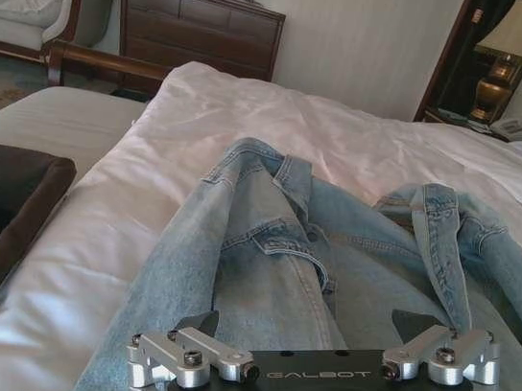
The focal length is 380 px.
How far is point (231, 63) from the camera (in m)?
2.976
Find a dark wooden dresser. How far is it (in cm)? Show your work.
Location: (228, 34)
Edge pixels: (120, 19), (278, 43)
Size in the image = √((278 - 120)² + (43 - 19)²) = 160 px
Real size ≈ 116.6 cm
Depth = focal length · real size / size in the image = 380 · 116.6 / 160 = 276.9 cm
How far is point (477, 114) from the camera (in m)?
2.598
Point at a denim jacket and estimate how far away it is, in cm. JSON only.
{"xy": [302, 268], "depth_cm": 36.3}
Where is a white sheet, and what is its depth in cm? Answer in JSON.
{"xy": [38, 338], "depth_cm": 30.9}
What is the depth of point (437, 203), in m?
0.560
